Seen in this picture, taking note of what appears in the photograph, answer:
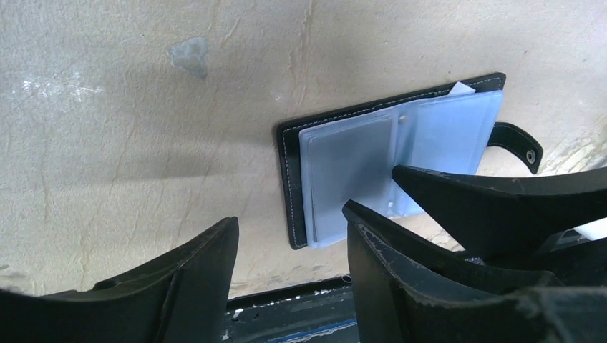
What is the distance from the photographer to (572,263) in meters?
0.116

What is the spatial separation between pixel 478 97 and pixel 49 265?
0.270m

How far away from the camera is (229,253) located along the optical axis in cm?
12.7

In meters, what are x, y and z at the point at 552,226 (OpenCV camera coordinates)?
(0.108, 0.023, 0.134)

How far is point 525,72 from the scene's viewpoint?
8.36 inches

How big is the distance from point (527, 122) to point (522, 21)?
9.2cm

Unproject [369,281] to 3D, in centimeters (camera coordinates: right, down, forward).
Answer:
(1.9, 3.4, 9.7)

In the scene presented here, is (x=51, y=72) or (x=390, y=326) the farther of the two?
(x=51, y=72)

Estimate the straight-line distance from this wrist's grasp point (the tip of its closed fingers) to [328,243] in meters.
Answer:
0.085

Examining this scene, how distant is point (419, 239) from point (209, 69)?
126mm

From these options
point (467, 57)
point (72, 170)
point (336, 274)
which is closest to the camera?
point (72, 170)

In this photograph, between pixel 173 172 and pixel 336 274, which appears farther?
pixel 336 274

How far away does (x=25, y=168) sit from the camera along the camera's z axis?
132mm

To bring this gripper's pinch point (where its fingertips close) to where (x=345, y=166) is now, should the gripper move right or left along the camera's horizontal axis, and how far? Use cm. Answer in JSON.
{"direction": "right", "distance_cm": 3.1}

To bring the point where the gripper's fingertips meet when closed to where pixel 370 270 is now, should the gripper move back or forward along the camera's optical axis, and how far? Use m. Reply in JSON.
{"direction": "back", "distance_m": 0.051}

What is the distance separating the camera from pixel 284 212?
0.205 metres

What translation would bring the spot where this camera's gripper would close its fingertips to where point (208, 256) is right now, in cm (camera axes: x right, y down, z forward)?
(-2.5, 0.3, -4.7)

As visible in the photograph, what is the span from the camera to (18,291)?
17.0 centimetres

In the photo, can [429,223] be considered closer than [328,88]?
No

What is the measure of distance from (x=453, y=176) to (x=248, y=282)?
0.537 feet

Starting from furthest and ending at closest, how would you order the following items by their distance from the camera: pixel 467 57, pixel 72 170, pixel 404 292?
pixel 467 57
pixel 72 170
pixel 404 292

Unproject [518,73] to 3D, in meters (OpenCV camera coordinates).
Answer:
(0.146, -0.070, 0.211)

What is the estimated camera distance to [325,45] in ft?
0.492

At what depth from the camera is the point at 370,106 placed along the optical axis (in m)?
0.178

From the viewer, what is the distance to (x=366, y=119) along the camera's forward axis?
0.179 m

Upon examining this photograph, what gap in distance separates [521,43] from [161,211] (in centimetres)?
24.4
